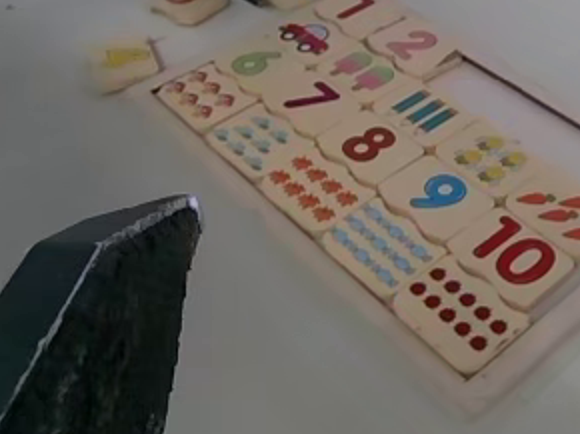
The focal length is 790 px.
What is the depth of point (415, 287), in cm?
24.5
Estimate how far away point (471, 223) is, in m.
0.264
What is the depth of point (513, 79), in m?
0.326
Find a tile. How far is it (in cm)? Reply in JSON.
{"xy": [455, 311], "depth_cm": 23.9}
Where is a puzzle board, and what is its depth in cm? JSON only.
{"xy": [477, 215], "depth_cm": 26.7}
